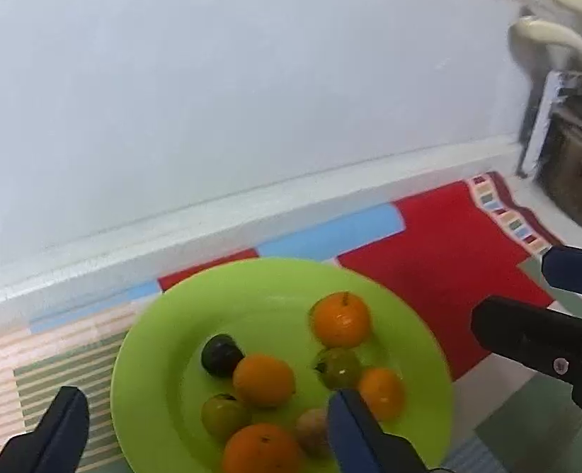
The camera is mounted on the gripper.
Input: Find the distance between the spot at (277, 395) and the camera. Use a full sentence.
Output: From the viewpoint of this photo, the spot at (277, 395) is 241 millimetres away.
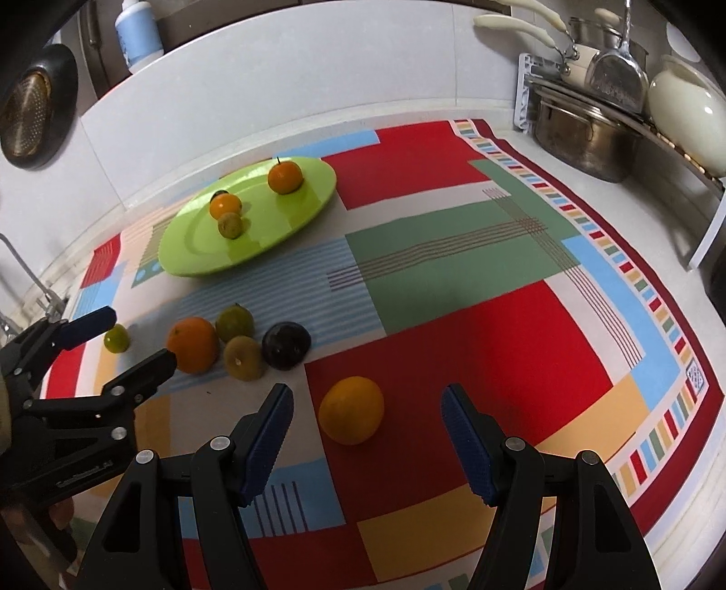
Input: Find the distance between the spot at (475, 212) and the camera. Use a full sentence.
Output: From the viewpoint of this photo, the spot at (475, 212) is 238 millimetres away.
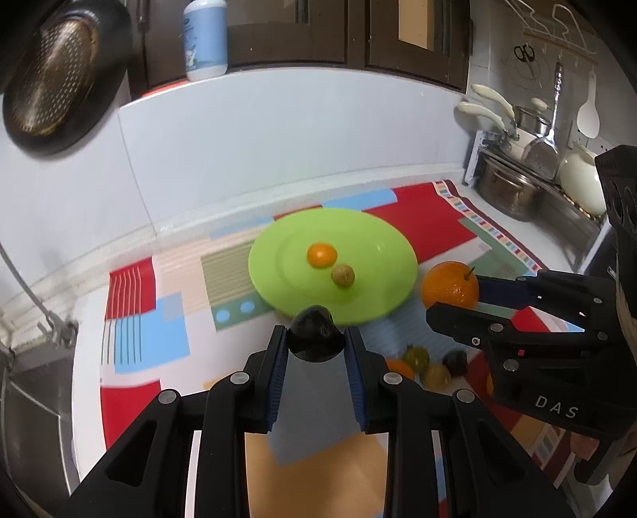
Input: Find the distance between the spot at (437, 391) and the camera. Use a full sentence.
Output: From the viewpoint of this photo, the spot at (437, 391) is 184 millimetres away.
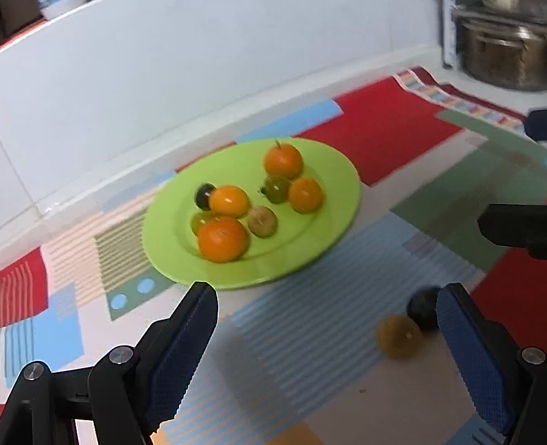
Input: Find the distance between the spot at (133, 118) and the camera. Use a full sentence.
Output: From the viewpoint of this photo, the spot at (133, 118) is 362 millimetres away.
